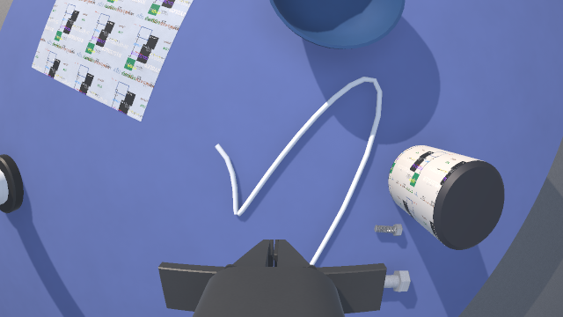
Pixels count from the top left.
[request] Give me the depth of the bolt seen at (390, 229).
[reply] Around 29.2 centimetres.
[request] what depth is the can seen at (448, 194) at
[reply] Estimated at 18.1 centimetres.
[request] Depth to pixel (512, 176), please.
[reply] Somewhere near 29.1 centimetres.
[request] From the camera, how far is pixel (505, 137)?
[reply] Around 28.3 centimetres.
[request] depth of pixel (101, 38)
[reply] Around 26.9 centimetres.
